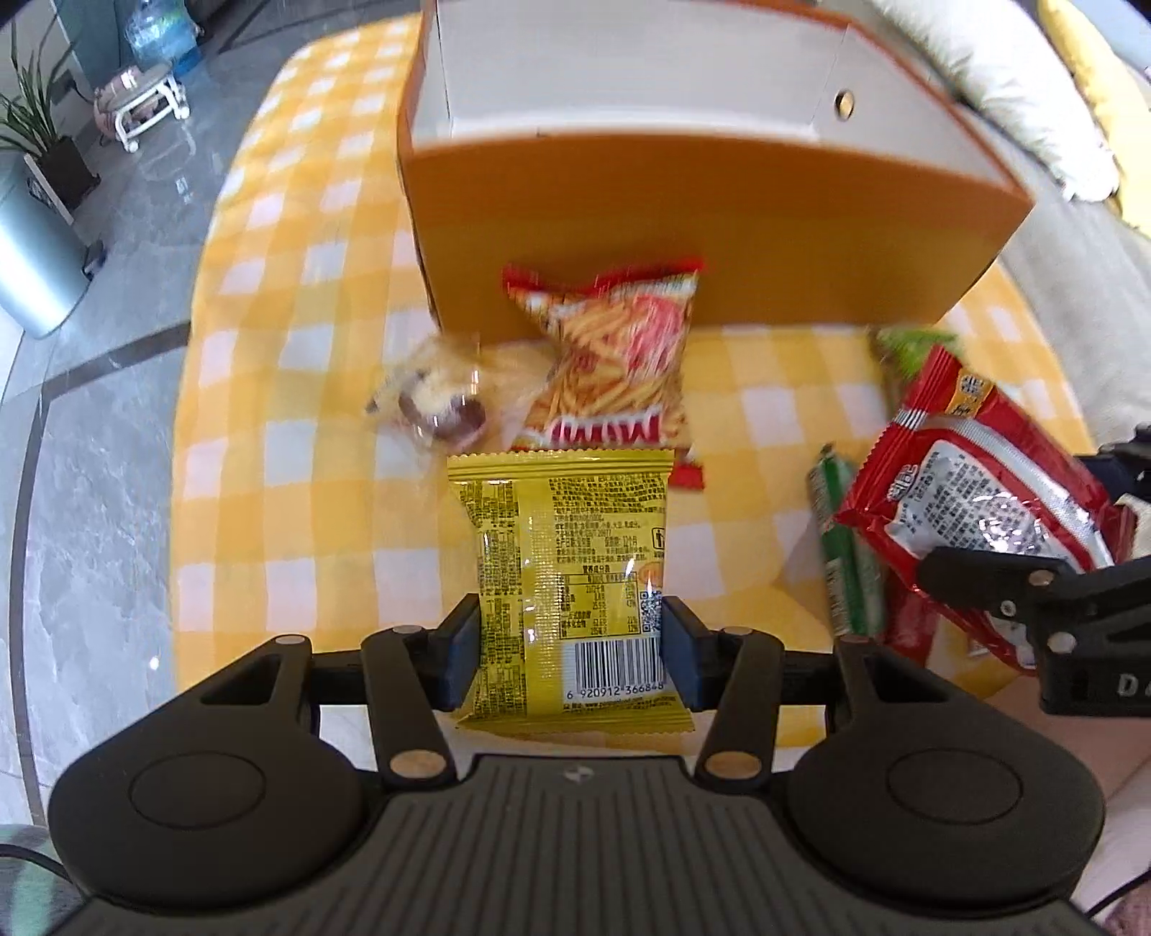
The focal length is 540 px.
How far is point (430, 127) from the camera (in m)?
0.213
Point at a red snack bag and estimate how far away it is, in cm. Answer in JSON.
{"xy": [961, 469], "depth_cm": 13.5}
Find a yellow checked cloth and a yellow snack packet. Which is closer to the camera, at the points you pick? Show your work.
Yellow checked cloth: at (309, 521), depth ≈ 20.8 cm
Yellow snack packet: at (569, 528), depth ≈ 14.9 cm
Compare the depths: 14.9 < 20.8
Closer: yellow snack packet
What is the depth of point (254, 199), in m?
0.287
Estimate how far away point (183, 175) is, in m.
0.898
